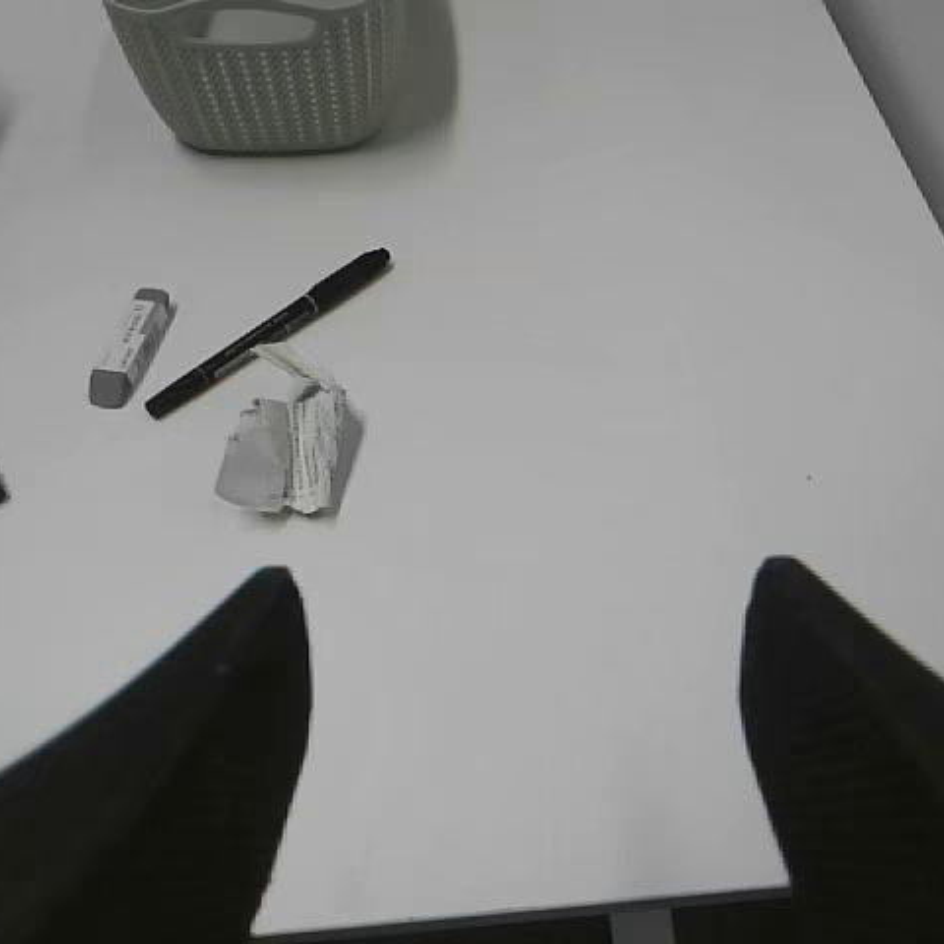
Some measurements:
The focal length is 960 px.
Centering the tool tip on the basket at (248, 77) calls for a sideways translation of 13.3 cm to the left.
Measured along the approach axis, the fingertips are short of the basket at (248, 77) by 41.7 cm.
